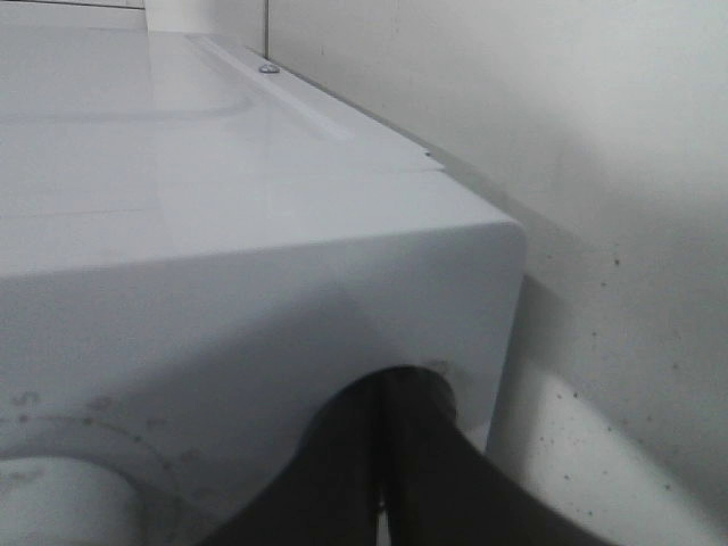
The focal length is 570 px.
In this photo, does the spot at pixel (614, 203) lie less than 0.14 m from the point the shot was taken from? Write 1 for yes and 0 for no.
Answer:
1
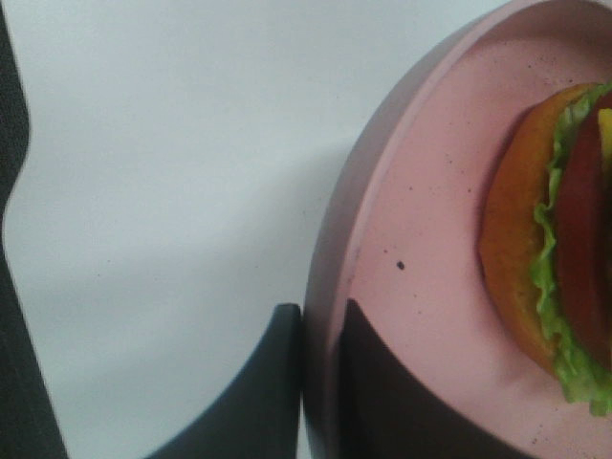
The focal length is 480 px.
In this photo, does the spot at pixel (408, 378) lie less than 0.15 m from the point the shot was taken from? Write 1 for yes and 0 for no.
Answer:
1
